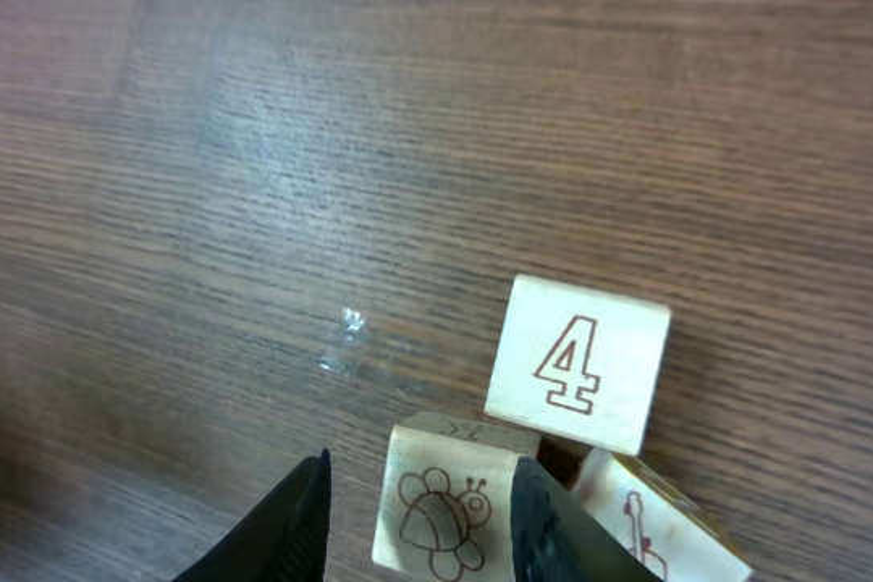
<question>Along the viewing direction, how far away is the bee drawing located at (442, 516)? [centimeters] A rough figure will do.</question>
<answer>11</answer>
